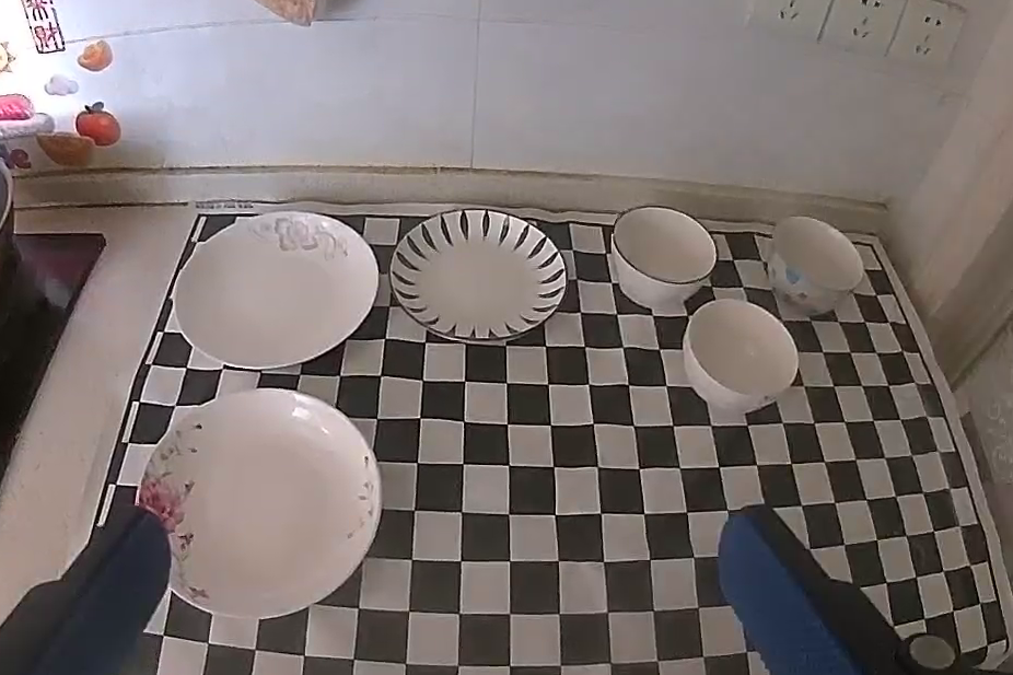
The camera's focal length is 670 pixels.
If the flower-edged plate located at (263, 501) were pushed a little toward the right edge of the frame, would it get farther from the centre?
no
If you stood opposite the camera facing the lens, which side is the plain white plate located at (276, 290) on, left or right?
right
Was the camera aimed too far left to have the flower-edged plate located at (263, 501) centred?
no
